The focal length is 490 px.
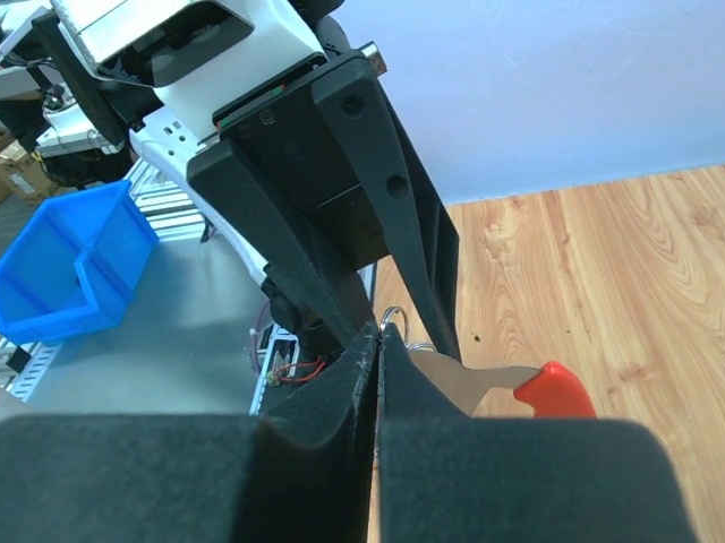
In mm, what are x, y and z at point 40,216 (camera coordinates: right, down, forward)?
(-508, -87, 806)

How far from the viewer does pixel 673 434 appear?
42.1 centimetres

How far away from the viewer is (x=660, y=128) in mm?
684

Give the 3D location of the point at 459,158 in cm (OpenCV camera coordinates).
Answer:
(15.4, -17.8, 75.9)

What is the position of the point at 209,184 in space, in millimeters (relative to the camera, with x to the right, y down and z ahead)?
(-54, -31, 176)

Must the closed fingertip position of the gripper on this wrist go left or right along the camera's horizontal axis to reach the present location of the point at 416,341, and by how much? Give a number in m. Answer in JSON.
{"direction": "right", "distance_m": 0.059}

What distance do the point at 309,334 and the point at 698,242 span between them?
1.570ft

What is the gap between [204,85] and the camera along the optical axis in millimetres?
172

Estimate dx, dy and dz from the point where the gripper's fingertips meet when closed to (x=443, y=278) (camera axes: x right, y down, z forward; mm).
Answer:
(31, -15, 68)

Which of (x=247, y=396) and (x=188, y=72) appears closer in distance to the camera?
(x=188, y=72)

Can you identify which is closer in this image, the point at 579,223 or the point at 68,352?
the point at 579,223

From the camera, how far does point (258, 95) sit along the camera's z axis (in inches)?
7.00

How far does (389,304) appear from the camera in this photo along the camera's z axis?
2.070 feet

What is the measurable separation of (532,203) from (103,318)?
2.072 feet

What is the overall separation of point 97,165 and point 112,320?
0.770 meters

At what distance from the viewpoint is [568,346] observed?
0.515 m

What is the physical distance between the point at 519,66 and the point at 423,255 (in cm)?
57.4

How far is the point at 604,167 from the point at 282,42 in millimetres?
708

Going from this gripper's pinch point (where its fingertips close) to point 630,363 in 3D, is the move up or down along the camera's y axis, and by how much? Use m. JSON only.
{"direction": "down", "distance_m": 0.077}

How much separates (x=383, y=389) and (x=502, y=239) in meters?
0.601

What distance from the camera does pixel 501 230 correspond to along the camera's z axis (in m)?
0.670

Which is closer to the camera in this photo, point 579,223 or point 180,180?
point 180,180

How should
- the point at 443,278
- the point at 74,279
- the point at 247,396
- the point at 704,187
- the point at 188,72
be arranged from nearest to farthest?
the point at 188,72
the point at 443,278
the point at 247,396
the point at 704,187
the point at 74,279

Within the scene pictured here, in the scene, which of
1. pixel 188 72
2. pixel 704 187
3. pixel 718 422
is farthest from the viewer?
pixel 704 187

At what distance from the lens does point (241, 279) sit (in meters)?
0.742

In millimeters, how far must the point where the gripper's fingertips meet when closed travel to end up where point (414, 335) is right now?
444

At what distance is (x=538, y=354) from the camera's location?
0.518 m
